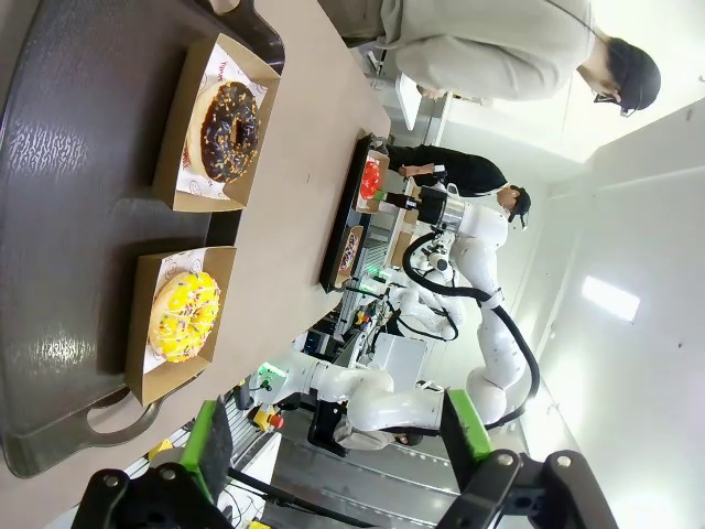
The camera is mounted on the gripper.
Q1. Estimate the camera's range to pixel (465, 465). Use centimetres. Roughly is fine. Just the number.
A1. 10

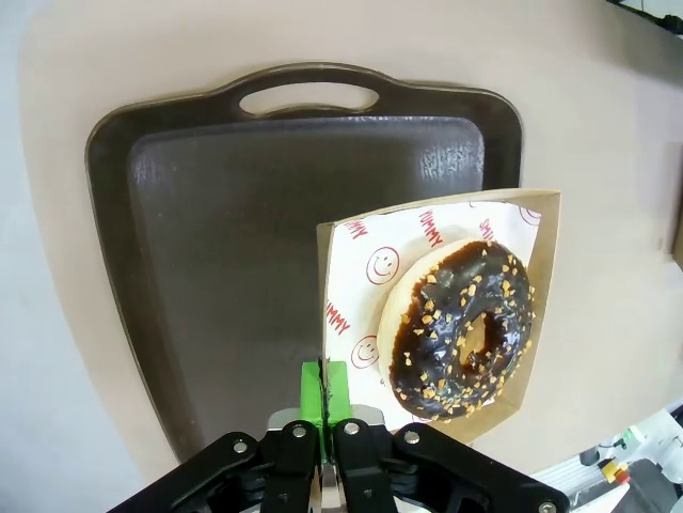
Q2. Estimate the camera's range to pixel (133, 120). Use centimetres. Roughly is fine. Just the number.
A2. 20

